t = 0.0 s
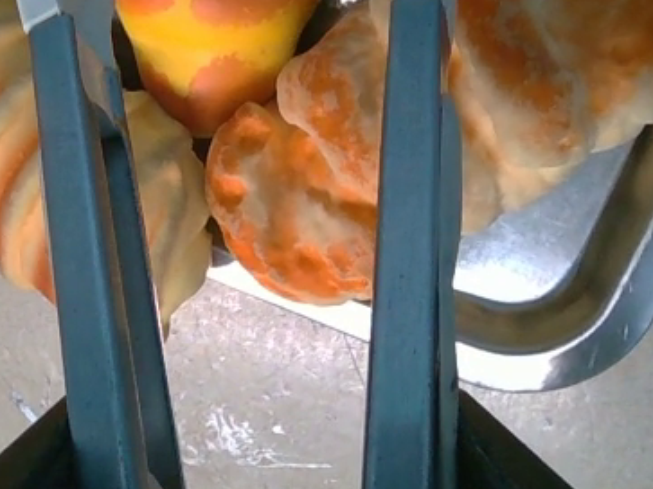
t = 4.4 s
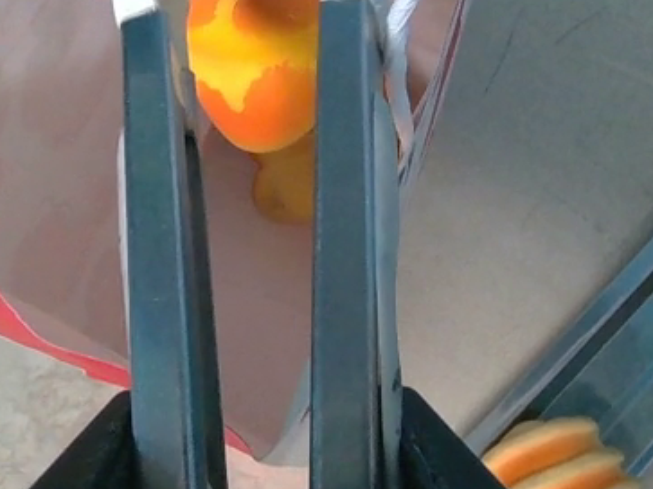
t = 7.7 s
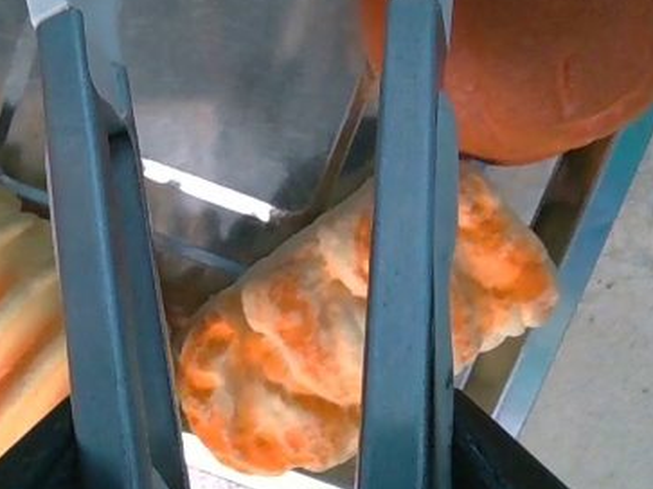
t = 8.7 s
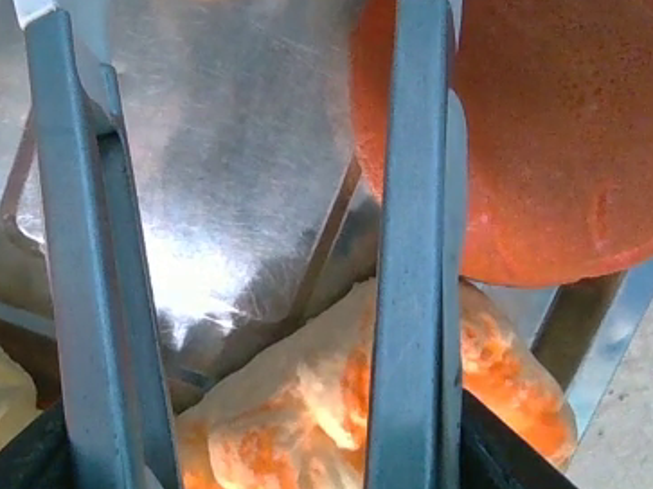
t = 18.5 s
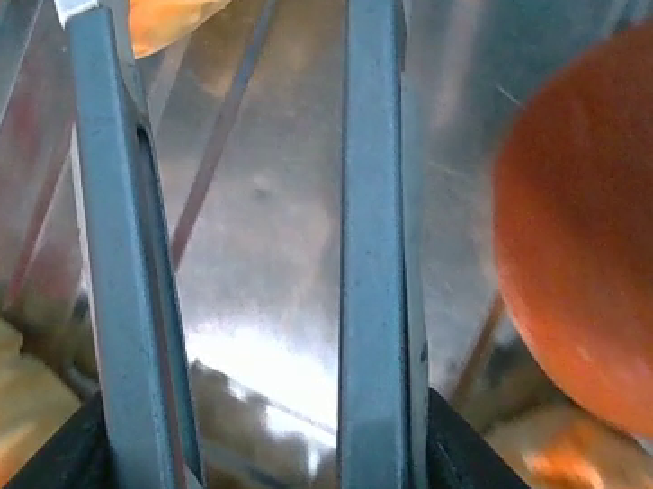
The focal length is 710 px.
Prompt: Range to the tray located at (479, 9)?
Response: 18.2 centimetres

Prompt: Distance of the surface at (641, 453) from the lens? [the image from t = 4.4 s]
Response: 36.5 centimetres

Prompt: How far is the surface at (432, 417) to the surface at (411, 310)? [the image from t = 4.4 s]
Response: 30.2 centimetres

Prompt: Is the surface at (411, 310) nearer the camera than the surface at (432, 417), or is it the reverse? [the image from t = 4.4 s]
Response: the surface at (432, 417)

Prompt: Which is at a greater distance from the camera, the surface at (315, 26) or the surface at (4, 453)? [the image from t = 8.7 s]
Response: the surface at (315, 26)

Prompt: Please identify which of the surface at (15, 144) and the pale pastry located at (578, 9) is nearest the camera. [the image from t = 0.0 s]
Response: the pale pastry located at (578, 9)

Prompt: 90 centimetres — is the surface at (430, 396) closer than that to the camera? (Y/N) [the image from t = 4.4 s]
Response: Y

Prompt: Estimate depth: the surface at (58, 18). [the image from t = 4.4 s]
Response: 19.4 centimetres

